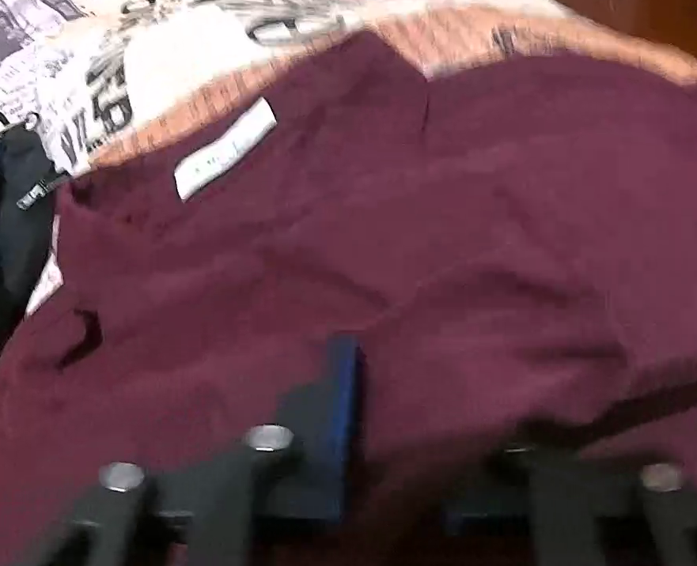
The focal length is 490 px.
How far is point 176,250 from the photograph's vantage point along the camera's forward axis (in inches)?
7.39

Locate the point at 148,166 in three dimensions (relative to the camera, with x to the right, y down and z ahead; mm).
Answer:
(-107, -59, 237)

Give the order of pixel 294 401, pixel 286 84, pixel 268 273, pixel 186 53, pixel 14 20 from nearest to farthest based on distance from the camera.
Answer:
pixel 294 401
pixel 268 273
pixel 286 84
pixel 186 53
pixel 14 20

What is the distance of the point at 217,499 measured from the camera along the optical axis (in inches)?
2.70

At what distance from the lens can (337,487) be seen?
75mm

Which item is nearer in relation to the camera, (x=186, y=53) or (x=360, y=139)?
(x=360, y=139)

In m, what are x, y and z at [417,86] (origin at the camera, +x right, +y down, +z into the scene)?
(0.030, -0.086, 0.201)

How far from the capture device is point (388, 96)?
0.20m

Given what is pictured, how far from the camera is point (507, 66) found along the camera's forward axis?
8.17 inches

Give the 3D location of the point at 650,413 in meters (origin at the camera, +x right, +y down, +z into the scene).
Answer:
(0.081, 0.038, 0.112)

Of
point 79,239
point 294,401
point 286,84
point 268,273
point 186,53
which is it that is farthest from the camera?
point 186,53

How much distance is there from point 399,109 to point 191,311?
119 mm

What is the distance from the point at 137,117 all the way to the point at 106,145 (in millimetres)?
28

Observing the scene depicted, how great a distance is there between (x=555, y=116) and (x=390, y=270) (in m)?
0.11

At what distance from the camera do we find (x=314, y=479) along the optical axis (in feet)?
0.26

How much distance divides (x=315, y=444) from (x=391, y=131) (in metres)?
0.15

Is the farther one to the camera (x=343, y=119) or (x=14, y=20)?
(x=14, y=20)

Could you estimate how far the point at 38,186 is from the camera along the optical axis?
27.3 centimetres

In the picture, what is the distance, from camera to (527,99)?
197 mm

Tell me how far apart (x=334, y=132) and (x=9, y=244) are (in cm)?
22.0

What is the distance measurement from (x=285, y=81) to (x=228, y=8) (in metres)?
0.15

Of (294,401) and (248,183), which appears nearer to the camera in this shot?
(294,401)

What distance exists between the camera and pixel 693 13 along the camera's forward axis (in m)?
1.16
